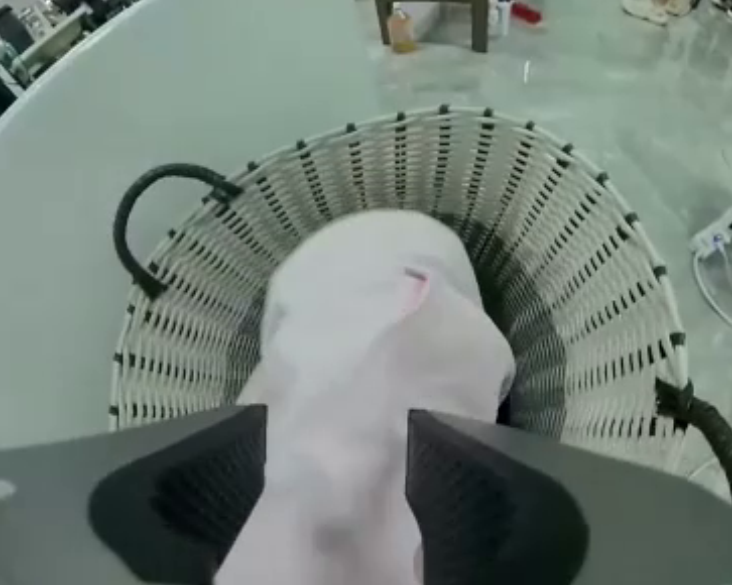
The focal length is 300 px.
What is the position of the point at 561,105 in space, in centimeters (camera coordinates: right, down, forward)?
(68.5, -61.6, 84.1)

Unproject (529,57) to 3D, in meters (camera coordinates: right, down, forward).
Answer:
(0.710, -0.959, 0.988)

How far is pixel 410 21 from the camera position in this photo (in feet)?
3.525

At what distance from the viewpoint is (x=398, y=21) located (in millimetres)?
1057

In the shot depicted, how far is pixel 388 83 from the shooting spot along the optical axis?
3.454 ft

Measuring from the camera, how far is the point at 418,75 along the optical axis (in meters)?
1.045

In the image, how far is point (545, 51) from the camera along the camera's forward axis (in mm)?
993

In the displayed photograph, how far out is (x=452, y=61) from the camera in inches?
41.39

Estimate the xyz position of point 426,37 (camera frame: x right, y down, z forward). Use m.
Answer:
(0.321, -1.228, 1.185)

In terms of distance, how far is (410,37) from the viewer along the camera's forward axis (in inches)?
43.56

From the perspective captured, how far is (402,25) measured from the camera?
1.069 meters

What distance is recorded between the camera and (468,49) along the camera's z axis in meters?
1.083
